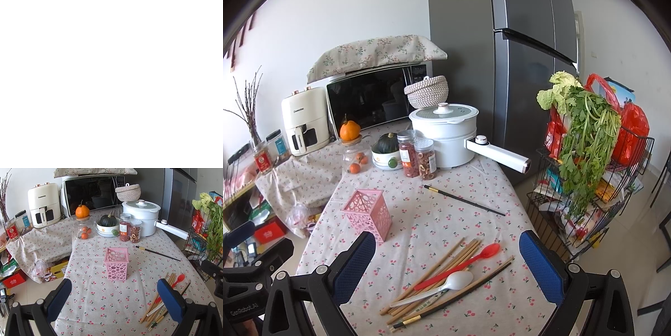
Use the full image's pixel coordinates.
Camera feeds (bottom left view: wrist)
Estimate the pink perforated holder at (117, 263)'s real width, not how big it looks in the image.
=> 7.1 centimeters.
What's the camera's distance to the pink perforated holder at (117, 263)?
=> 31.8 centimeters.
